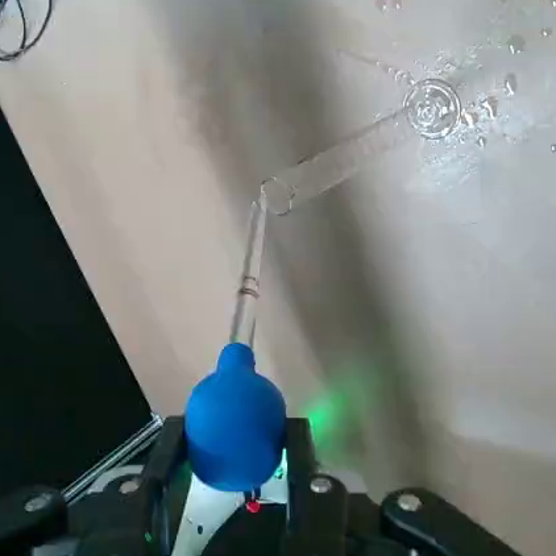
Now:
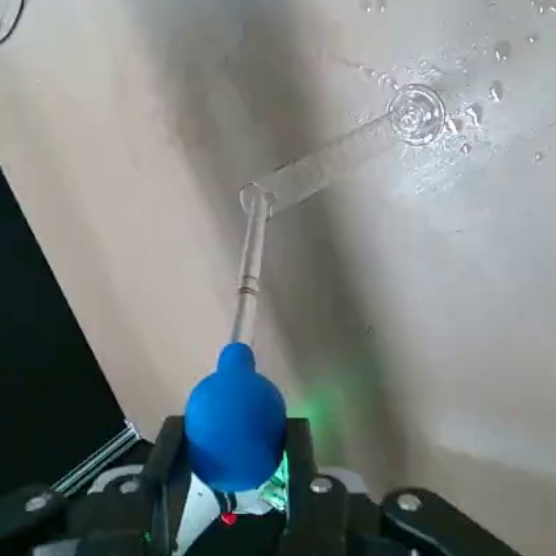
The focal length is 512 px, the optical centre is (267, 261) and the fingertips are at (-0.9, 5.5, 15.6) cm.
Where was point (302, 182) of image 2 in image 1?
[320, 177]
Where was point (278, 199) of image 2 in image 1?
[297, 193]
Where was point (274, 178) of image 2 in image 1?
[293, 173]
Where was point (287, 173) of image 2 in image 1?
[305, 168]
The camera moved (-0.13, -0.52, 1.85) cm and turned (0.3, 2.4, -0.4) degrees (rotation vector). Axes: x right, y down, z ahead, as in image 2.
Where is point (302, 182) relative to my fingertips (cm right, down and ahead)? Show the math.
In image 1: (320, 177)
Lens distortion: small
Corrected for the turn = (320, 177) rotated by (-0.3, -2.4, 0.4) degrees = (299, 180)
Shift in x = 299 - 302 = -3 px, too small to triangulate
Depth ≈ 37.1 cm
Right of the camera = (x - centre x) × depth / focal length = (302 - 267) × 37.1 / 512 = 2.5 cm
Down from the camera = (y - centre y) × depth / focal length = (182 - 261) × 37.1 / 512 = -5.7 cm
Offset = (right, down, depth) - fingertips = (2.5, -5.7, 37.1) - (-0.9, 5.5, 15.6) = (3.4, -11.2, 21.5) cm
If I closed now, would that point be between the fingertips? no
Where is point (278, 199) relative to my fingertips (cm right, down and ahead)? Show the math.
In image 1: (297, 193)
Lens distortion: small
Corrected for the turn = (297, 193) rotated by (-0.3, -2.4, 0.4) degrees = (276, 196)
Shift in y = 196 - 199 = -3 px, too small to triangulate
Depth ≈ 35.9 cm
Right of the camera = (x - centre x) × depth / focal length = (278 - 267) × 35.9 / 512 = 0.8 cm
Down from the camera = (y - centre y) × depth / focal length = (199 - 261) × 35.9 / 512 = -4.3 cm
Offset = (right, down, depth) - fingertips = (0.8, -4.3, 35.9) - (-0.9, 5.5, 15.6) = (1.7, -9.8, 20.3) cm
If I closed now, would that point be between the fingertips? no
